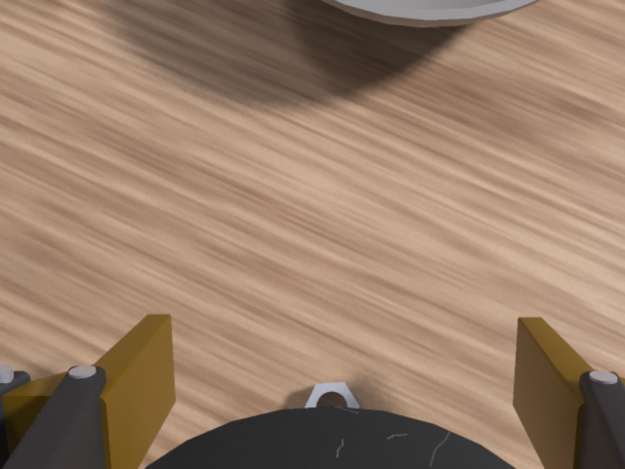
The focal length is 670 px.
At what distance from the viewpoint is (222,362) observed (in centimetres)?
18.8

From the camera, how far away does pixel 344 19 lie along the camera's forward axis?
0.214 meters

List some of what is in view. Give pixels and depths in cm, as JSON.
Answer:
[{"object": "nut", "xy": [334, 388], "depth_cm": 17.9}]

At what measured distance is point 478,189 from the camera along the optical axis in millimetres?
199

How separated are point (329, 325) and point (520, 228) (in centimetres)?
6.3

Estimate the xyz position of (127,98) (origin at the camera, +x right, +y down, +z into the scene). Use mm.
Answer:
(-57, -42, 209)

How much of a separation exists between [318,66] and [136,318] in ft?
0.307

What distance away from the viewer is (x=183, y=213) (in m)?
0.199

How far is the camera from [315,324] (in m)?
0.190

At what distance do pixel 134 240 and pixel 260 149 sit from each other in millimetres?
46

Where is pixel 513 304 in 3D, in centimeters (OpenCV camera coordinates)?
(5.7, 2.0, 19.0)

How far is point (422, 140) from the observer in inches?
8.00

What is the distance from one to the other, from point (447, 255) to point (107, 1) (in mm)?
134

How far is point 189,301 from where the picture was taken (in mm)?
193

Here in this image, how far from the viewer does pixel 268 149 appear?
0.669 feet
